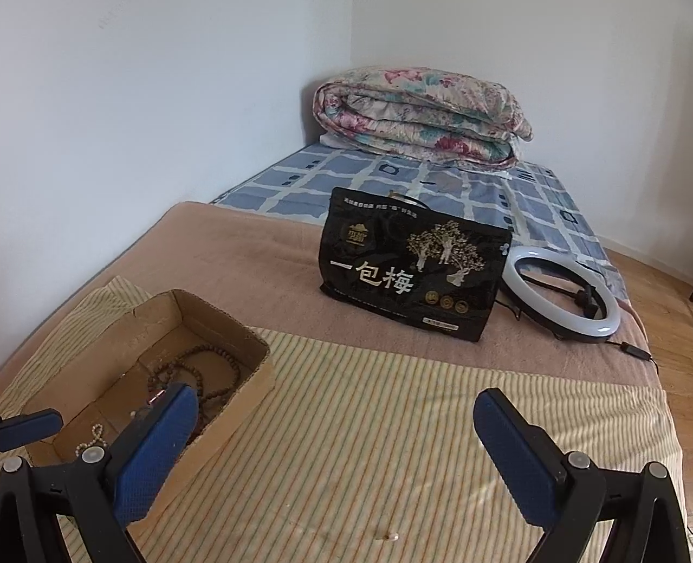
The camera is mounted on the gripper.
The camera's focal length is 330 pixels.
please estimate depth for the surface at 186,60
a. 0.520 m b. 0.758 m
a

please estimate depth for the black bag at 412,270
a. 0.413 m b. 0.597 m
a

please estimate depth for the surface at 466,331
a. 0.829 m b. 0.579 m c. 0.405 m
c

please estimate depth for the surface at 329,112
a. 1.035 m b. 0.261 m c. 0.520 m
a

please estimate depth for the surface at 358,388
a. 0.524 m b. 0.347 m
b

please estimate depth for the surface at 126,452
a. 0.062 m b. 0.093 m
a

